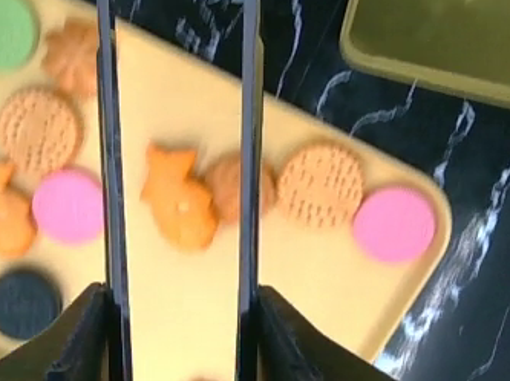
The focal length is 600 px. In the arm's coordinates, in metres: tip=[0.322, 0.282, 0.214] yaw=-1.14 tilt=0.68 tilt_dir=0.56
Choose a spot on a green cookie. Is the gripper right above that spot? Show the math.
Green cookie: at (0, 29)
Going straight down, the gripper lands at: (221, 187)
Gap right in the picture ≈ -0.121 m
Gap up in the picture ≈ 0.086 m
Picture right, in the arm's axes = (cos(yaw), sin(yaw)) = (cos(-1.14), sin(-1.14)) = (0.418, -0.909)
Picture up, in the arm's axes = (-sin(yaw), cos(yaw)) = (0.909, 0.418)
Move = gap right × picture right + gap up × picture up = -0.121 × (0.418, -0.909) + 0.086 × (0.909, 0.418) = (0.028, 0.146) m
Target = tip + move = (0.322, 0.282) + (0.028, 0.146) = (0.350, 0.428) m
Distance to move = √(0.028² + 0.146²) = 0.149 m
Lined up (within 0.02 m)? 0.149 ≥ 0.02, so no
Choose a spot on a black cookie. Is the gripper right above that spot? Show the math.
Black cookie: at (23, 303)
Going straight down, the gripper lands at: (221, 187)
Gap right in the picture ≈ -0.119 m
Gap up in the picture ≈ -0.072 m
Picture right, in the arm's axes = (cos(yaw), sin(yaw)) = (cos(-1.14), sin(-1.14)) = (0.418, -0.909)
Picture up, in the arm's axes = (-sin(yaw), cos(yaw)) = (0.909, 0.418)
Move = gap right × picture right + gap up × picture up = -0.119 × (0.418, -0.909) + (-0.072) × (0.909, 0.418) = (-0.115, 0.078) m
Target = tip + move = (0.322, 0.282) + (-0.115, 0.078) = (0.207, 0.360) m
Distance to move = √((-0.115)² + 0.078²) = 0.139 m
Lined up (within 0.02 m)? 0.139 ≥ 0.02, so no
